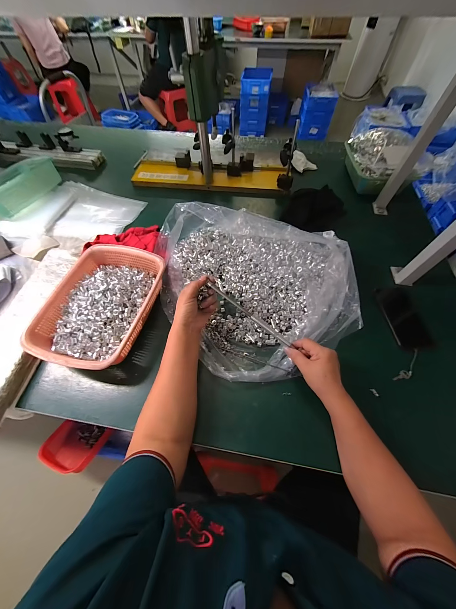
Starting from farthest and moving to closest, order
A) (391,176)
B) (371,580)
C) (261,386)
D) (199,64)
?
(391,176) → (199,64) → (261,386) → (371,580)

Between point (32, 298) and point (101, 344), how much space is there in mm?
228

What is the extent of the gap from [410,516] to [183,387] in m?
0.367

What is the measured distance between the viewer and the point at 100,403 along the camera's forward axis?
42.5 centimetres

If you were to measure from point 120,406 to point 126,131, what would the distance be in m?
1.125

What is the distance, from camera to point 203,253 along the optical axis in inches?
23.49

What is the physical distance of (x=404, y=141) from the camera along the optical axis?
68.1 centimetres

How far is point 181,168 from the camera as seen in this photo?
82.1cm

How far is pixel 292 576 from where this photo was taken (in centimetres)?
19.6

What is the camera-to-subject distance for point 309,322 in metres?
0.496

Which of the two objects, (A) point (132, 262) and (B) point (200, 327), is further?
(A) point (132, 262)

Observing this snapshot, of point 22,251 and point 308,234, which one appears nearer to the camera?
point 308,234

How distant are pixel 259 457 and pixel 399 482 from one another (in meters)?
0.205

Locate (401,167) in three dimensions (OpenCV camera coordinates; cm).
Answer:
(49.1, -38.6, 60.7)

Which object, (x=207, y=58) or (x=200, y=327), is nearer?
(x=200, y=327)

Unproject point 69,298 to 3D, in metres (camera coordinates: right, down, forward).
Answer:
(-0.366, -0.013, 0.495)

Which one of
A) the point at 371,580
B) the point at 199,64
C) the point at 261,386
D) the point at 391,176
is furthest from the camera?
the point at 391,176

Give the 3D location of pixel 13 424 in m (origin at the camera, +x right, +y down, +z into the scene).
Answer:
(-1.223, 0.685, 1.225)

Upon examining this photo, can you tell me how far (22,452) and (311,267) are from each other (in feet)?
6.033

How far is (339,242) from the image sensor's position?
1.663 ft

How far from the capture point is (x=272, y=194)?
765 mm

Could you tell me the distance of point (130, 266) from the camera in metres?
0.572

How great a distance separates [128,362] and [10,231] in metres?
0.613
